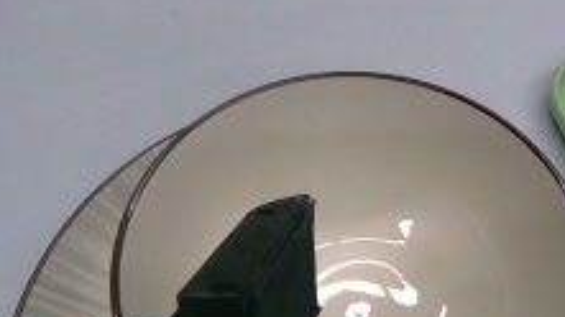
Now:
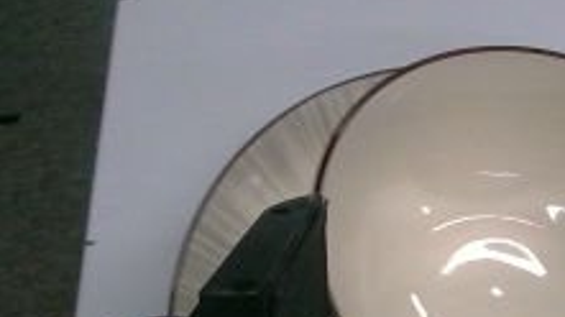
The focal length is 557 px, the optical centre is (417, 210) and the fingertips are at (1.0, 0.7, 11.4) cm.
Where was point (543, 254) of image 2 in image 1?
[404, 271]
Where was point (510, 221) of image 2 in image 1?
[368, 241]
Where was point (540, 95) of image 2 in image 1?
[372, 117]
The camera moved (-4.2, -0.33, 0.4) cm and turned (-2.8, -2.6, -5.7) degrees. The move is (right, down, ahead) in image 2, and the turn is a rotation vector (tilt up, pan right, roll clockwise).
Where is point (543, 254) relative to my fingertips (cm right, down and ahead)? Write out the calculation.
In image 1: (404, 271)
Lens distortion: small
Corrected for the turn = (404, 271) rotated by (2.8, 2.6, 5.7) degrees = (425, 243)
Parallax in x = 425 - 543 = -118 px
Pixels from centre = 425 - 417 = 8 px
Depth = (focal length * move right - pixels from centre * move ahead) / parallax = (557 * (-4.2) - 8 * 0.4) / (-118) = (-2339.4 - 3.2) / (-118) = -2342.6 / (-118) = 19.9 cm
Right of the camera = (x - centre x) * depth / focal length = (543 - 417) * 19.9 / 557 = 4.5 cm
Down from the camera = (y - centre y) * depth / focal length = (254 - 210) * 19.9 / 557 = 1.6 cm
Offset = (right, down, depth) - fingertips = (4.5, 1.6, 19.9) - (1.0, 0.7, 11.4) = (3.5, 0.9, 8.5) cm
Would closing now pinch that exact spot? no
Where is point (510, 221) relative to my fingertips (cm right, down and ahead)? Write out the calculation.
In image 1: (368, 241)
Lens distortion: small
Corrected for the turn = (368, 241) rotated by (2.8, 2.6, 5.7) degrees = (392, 210)
Parallax in x = 392 - 510 = -118 px
Pixels from centre = 392 - 417 = -25 px
Depth = (focal length * move right - pixels from centre * move ahead) / parallax = (557 * (-4.2) - (-25) * 0.4) / (-118) = (-2339.4 - (-10)) / (-118) = -2329.4 / (-118) = 19.7 cm
Right of the camera = (x - centre x) * depth / focal length = (510 - 417) * 19.7 / 557 = 3.3 cm
Down from the camera = (y - centre y) * depth / focal length = (221 - 210) * 19.7 / 557 = 0.4 cm
Offset = (right, down, depth) - fingertips = (3.3, 0.4, 19.7) - (1.0, 0.7, 11.4) = (2.3, -0.3, 8.3) cm
Would closing now pinch that exact spot? no
